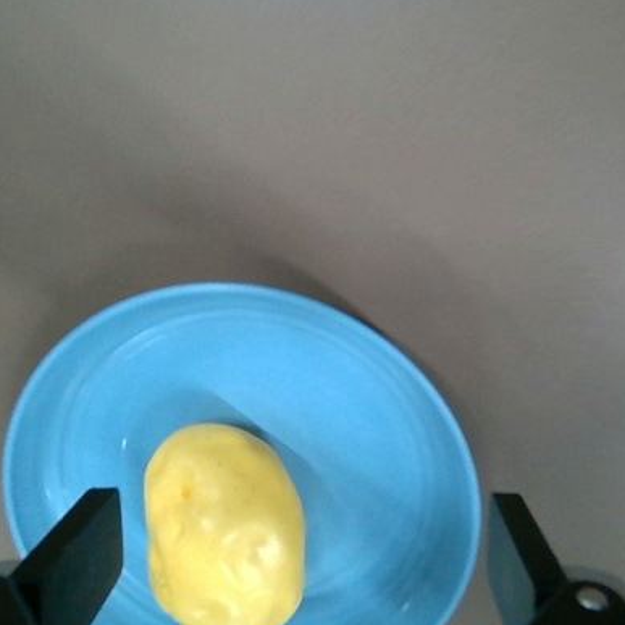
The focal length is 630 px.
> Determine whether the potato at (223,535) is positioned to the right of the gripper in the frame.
No.
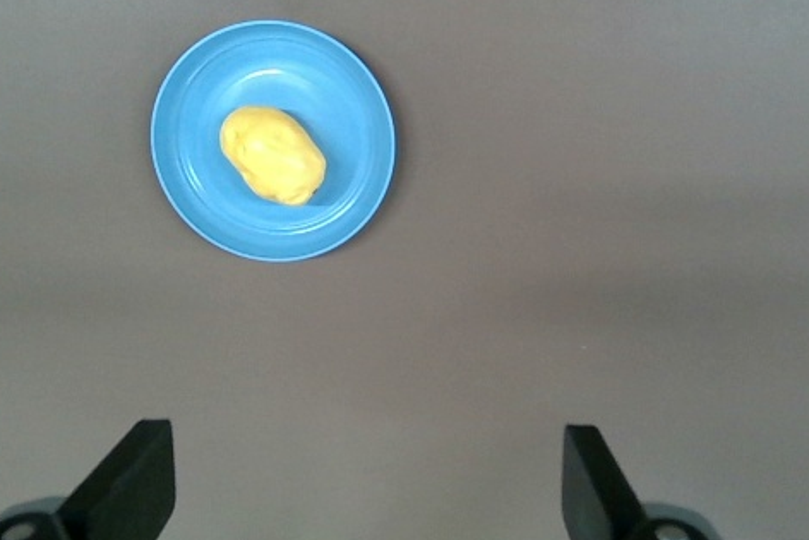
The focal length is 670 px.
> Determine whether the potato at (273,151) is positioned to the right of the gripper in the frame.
No.
